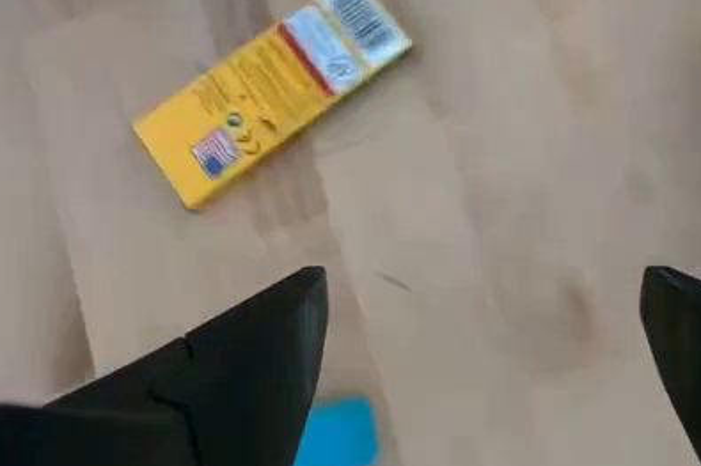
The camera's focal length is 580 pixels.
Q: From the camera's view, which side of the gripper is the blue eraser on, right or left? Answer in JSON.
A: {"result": "left"}
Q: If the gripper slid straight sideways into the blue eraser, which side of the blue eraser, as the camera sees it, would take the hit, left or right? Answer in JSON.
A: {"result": "right"}
